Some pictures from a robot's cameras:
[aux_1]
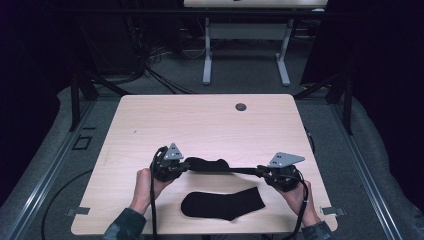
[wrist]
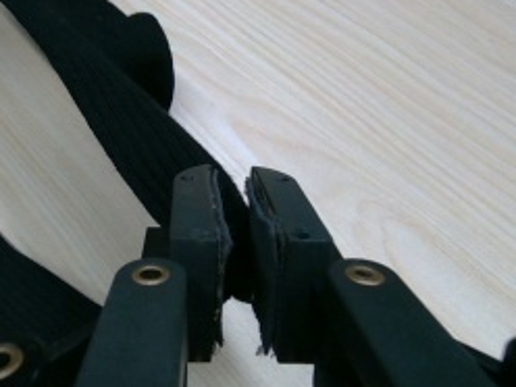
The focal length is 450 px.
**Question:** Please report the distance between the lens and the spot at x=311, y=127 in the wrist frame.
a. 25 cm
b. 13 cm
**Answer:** a.

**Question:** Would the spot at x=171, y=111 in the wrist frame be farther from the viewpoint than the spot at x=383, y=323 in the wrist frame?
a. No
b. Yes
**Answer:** b.

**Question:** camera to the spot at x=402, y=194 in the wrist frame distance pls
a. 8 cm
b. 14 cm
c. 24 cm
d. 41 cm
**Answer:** c.

